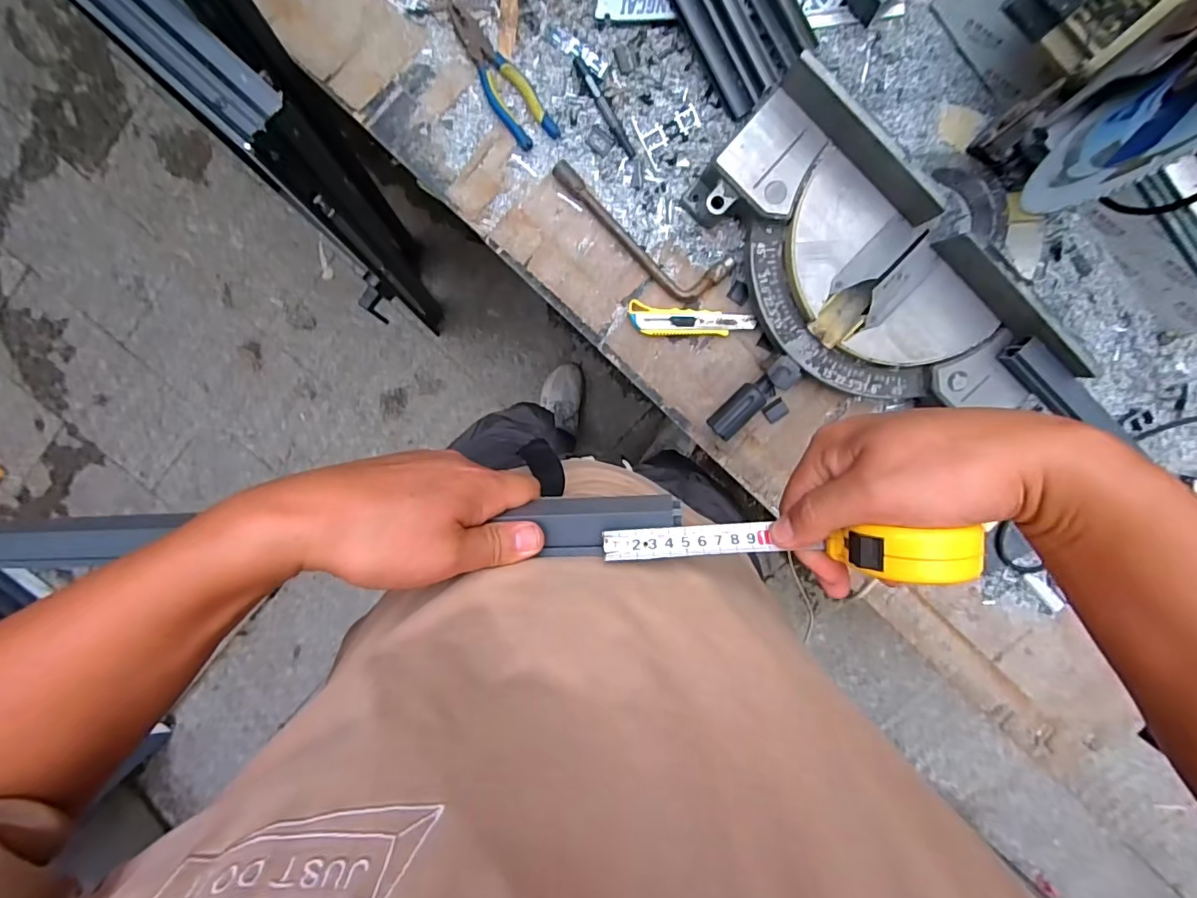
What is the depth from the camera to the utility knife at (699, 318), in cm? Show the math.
Edges: (626, 310), (755, 328)
Real size across the line of sight: about 17.5 cm
Size in the image = sqrt((755 - 626)^2 + (328 - 310)^2) = 130 px
Focal length: about 520 px
Depth = focal length * real size / size in the image = 520 * 17.5 / 130 = 70.0 cm
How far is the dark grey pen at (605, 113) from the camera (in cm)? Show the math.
Edges: (577, 56), (629, 159)
Real size across the line of sight: about 14.7 cm
Size in the image = sqrt((629 - 577)^2 + (159 - 56)^2) = 115 px
Depth = focal length * real size / size in the image = 520 * 14.7 / 115 = 66.5 cm
